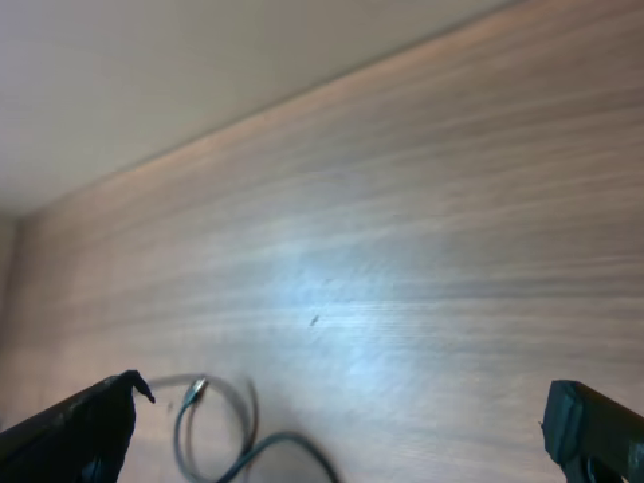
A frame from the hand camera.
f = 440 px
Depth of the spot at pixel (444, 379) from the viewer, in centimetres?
Roughly 31.8 centimetres from the viewpoint.
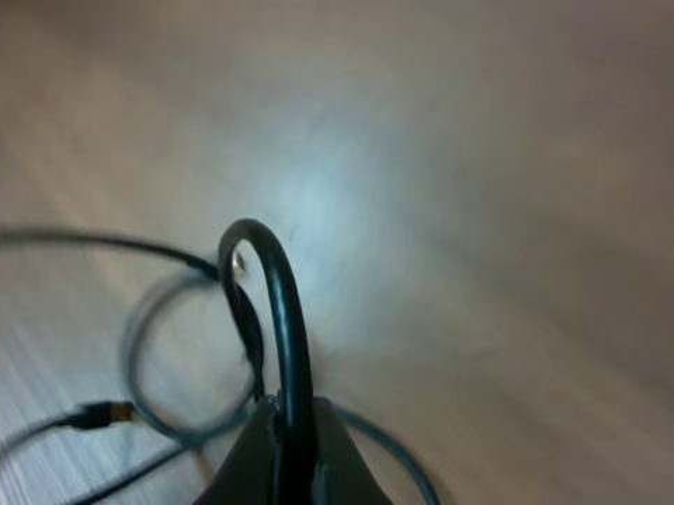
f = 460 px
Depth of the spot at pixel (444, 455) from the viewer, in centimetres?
Roughly 20.2 centimetres from the viewpoint.
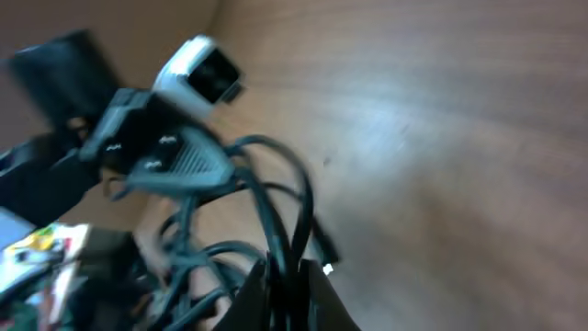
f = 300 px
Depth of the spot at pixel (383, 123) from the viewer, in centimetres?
Roughly 38.6 centimetres from the viewpoint.
